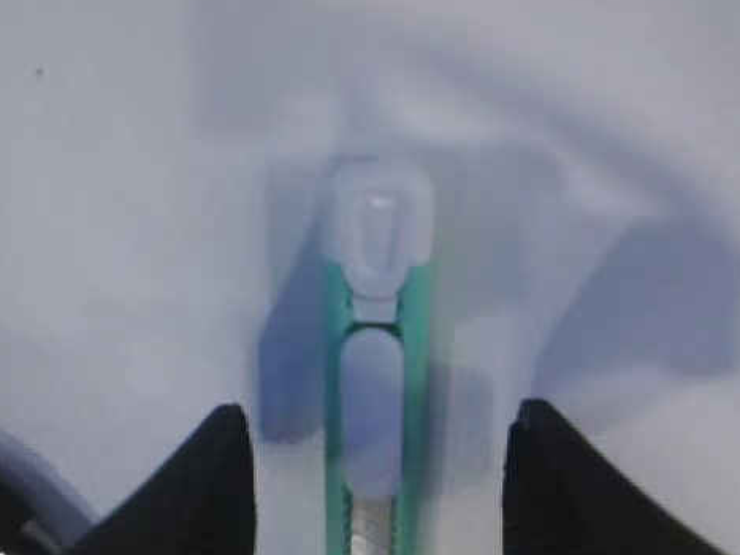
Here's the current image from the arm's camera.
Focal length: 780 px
Query: Which sits further from the lens, pixel <252, 30> or pixel <599, 440>?
Result: pixel <599, 440>
Query: depth check: pixel <113, 498> vs pixel <474, 257>, which is farther
Result: pixel <113, 498>
Query: Checking: how far is pixel <181, 167> from my camera right now? (Unit: cm) Roughly is fine.
Result: roughly 12 cm
Query: i need the depth for pixel <358, 436>
(Unit: cm) Roughly is fine.
Result: roughly 12 cm
Query: What's the distance between pixel <358, 436> and pixel <599, 440>? (Unit: cm) Roughly is fine.
Result: roughly 4 cm
Query: Give the depth of pixel <423, 278> relative to the camera. (Unit: cm) Roughly is fine.
Result: roughly 11 cm
Query: Kindly provide the distance between pixel <423, 278> and pixel <113, 498>. (Unit: cm) Roughly is fine.
Result: roughly 7 cm
